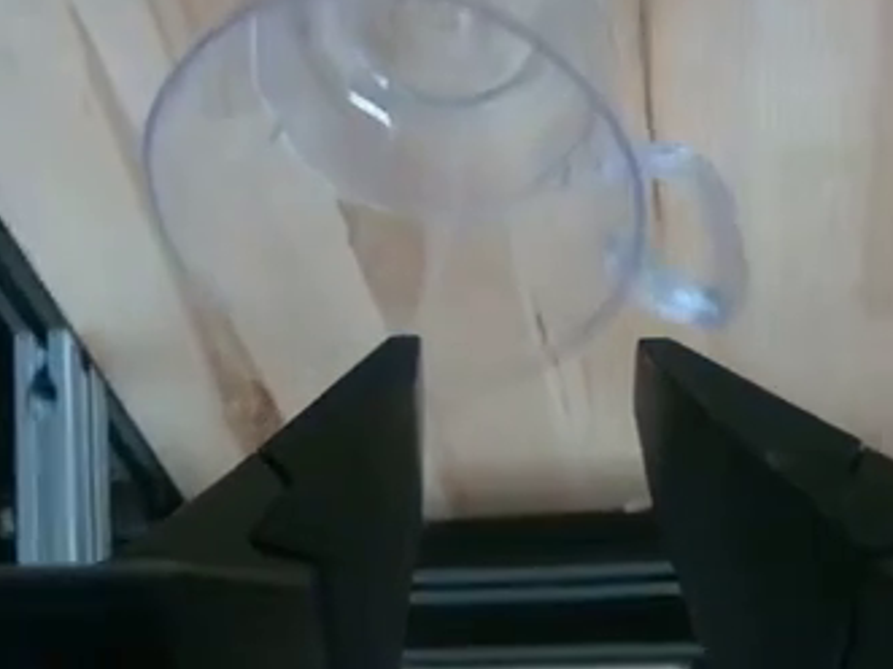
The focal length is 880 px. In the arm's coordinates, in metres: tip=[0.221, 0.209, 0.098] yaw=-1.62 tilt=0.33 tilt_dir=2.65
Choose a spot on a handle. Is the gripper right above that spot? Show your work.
Handle: pixel (692, 303)
Spot straight below the gripper: (587, 14)
Gap right in the image ≈ 0.034 m
Gap up in the image ≈ -0.077 m
Image right, in the arm's axes = (cos(yaw), sin(yaw)) = (cos(-1.62), sin(-1.62)) = (-0.049, -0.999)
Image up, in the arm's axes = (-sin(yaw), cos(yaw)) = (0.999, -0.049)
Move = gap right × image right + gap up × image up = 0.034 × (-0.049, -0.999) + (-0.077) × (0.999, -0.049) = (-0.079, -0.030) m
New position = tip + move = (0.221, 0.209) + (-0.079, -0.030) = (0.142, 0.179) m
Distance to move = √((-0.079)² + (-0.030)²) = 0.085 m
Lined up (within 0.02 m)? 0.085 ≥ 0.02, so no
